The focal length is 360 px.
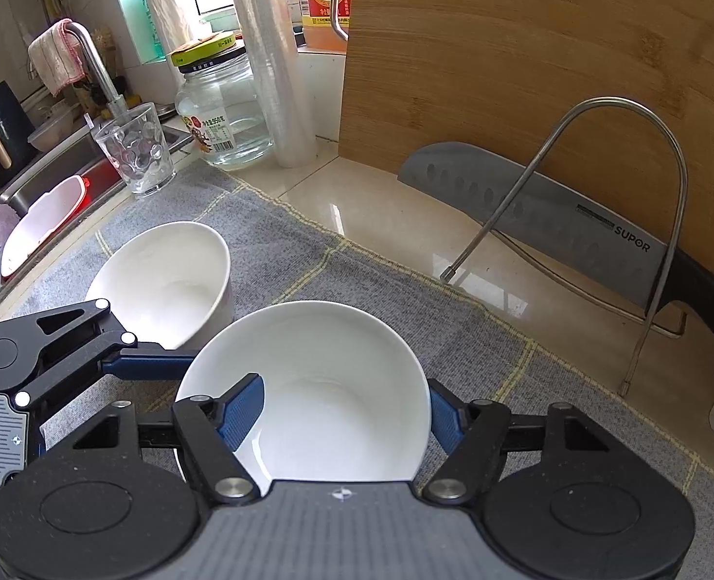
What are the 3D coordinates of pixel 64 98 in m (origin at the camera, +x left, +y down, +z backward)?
(1.026, -0.695, -0.833)

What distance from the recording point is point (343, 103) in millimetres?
234

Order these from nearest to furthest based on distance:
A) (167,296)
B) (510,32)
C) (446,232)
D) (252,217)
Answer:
1. (510,32)
2. (167,296)
3. (446,232)
4. (252,217)

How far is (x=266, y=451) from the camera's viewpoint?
0.15m

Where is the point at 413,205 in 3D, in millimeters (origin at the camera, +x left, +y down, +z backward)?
(-47, -71, -297)

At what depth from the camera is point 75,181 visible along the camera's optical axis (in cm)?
46.7

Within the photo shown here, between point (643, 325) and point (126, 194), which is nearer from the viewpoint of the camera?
point (643, 325)

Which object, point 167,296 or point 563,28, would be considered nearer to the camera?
point 563,28

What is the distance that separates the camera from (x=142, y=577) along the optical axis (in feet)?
0.09

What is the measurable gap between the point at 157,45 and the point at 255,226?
2.011 feet

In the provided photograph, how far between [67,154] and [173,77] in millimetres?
478

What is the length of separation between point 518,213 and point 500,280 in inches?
2.37

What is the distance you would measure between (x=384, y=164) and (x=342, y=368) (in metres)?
0.15

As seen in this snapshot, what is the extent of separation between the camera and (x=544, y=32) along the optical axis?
134 millimetres

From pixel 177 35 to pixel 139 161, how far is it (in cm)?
16.5

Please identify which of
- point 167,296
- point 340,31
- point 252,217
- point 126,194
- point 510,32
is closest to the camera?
point 510,32

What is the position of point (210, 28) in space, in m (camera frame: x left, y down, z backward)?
(0.264, -0.491, -0.503)

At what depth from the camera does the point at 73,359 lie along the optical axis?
12.0 cm

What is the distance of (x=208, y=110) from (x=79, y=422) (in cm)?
31.0

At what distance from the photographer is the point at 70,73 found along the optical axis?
1.296 ft

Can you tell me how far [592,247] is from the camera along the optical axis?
165 millimetres

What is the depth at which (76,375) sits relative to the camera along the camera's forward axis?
11.8cm

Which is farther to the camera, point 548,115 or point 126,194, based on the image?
point 126,194
